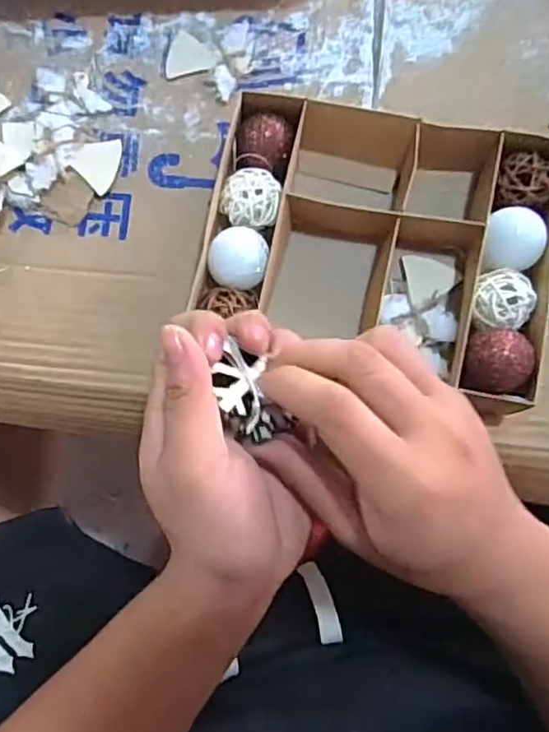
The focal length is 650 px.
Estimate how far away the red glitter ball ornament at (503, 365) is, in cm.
37.7
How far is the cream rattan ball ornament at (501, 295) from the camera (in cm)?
39.6
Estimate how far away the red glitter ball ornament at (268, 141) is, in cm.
42.2
